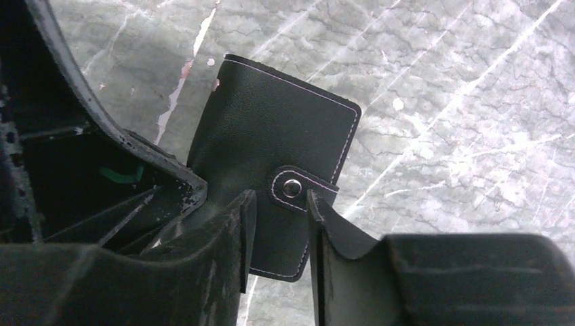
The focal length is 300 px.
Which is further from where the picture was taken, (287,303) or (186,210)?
(287,303)

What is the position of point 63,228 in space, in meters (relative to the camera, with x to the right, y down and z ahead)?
(-0.068, 0.020, 0.086)

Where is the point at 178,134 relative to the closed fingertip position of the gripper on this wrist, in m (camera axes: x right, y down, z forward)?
(-0.053, -0.033, 0.003)

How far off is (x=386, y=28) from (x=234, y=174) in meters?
0.120

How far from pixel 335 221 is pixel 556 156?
0.228 metres

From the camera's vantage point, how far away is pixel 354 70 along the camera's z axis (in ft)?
0.557

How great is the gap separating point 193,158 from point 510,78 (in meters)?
0.212

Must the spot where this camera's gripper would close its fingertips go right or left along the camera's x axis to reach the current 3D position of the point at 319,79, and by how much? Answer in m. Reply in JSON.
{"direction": "right", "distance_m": 0.021}

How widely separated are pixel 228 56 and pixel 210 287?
0.369ft

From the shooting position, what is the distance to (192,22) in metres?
0.143

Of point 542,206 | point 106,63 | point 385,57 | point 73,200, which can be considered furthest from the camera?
point 542,206

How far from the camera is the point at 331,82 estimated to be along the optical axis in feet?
0.549

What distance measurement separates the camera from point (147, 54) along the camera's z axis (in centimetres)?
14.1

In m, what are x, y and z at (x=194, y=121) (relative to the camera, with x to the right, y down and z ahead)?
(-0.051, -0.021, 0.152)

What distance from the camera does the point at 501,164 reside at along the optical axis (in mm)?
212

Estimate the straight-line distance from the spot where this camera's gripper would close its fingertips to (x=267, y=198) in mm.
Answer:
8

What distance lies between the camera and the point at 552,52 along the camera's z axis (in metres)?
0.204

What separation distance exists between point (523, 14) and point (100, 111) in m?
0.248

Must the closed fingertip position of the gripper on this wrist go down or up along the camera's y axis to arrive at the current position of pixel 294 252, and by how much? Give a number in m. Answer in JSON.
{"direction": "down", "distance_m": 0.031}

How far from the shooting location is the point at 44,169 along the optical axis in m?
0.072

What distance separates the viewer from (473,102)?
195 millimetres

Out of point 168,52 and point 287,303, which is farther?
point 287,303

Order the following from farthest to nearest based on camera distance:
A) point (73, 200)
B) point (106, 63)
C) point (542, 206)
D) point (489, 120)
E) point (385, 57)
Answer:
point (542, 206)
point (489, 120)
point (385, 57)
point (106, 63)
point (73, 200)

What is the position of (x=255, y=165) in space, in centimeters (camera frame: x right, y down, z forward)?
(-1.8, 0.2, 14.8)

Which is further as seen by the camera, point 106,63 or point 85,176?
point 106,63

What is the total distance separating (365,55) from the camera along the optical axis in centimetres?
16.9

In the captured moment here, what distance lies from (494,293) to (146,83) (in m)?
0.155
